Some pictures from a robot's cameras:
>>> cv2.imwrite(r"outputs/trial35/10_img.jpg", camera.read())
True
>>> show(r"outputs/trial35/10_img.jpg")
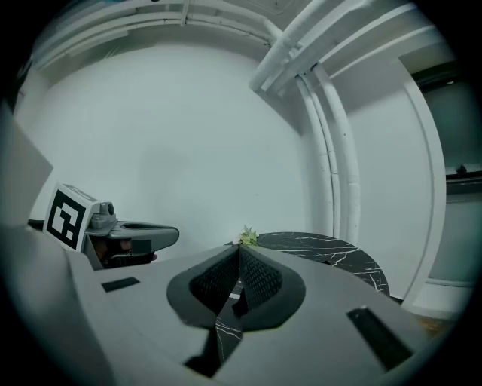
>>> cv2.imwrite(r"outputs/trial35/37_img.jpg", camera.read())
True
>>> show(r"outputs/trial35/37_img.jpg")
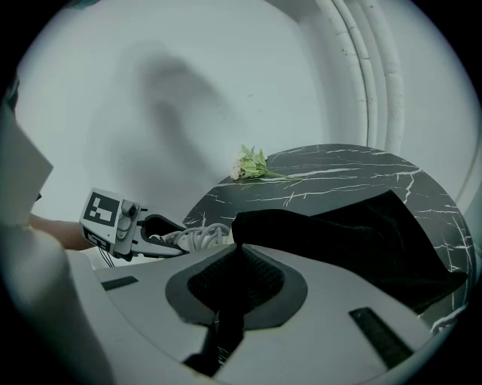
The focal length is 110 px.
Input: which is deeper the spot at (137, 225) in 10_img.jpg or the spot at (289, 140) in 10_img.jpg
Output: the spot at (289, 140) in 10_img.jpg
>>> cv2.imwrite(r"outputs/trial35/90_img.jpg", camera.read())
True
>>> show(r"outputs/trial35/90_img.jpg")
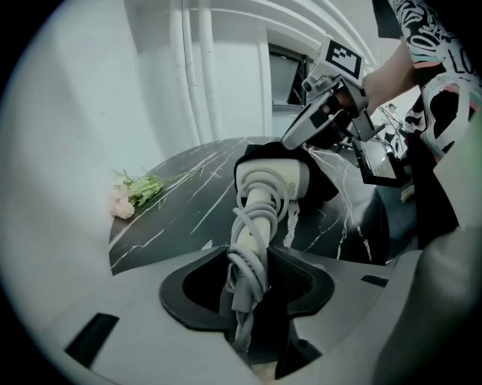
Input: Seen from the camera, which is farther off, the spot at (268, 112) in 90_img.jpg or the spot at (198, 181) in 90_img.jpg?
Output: the spot at (268, 112) in 90_img.jpg
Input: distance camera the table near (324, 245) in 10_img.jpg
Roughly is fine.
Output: 0.48 m
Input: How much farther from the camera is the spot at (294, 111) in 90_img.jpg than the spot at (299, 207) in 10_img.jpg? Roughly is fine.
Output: 0.48 m
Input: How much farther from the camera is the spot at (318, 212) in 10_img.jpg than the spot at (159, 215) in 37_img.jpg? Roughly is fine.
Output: 0.74 m
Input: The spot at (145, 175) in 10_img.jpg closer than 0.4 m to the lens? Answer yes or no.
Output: no
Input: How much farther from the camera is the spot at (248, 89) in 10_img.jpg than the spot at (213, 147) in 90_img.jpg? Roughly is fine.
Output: 0.29 m
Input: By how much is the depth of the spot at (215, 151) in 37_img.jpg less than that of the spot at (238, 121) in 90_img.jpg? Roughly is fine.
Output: 0.51 m
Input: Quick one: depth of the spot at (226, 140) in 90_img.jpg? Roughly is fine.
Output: 0.61 m
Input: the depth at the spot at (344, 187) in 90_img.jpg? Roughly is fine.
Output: 0.22 m
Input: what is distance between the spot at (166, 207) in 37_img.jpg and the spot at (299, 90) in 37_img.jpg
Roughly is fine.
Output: 0.89 m
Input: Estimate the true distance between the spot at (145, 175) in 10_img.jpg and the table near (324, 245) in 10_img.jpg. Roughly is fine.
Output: 1.02 m
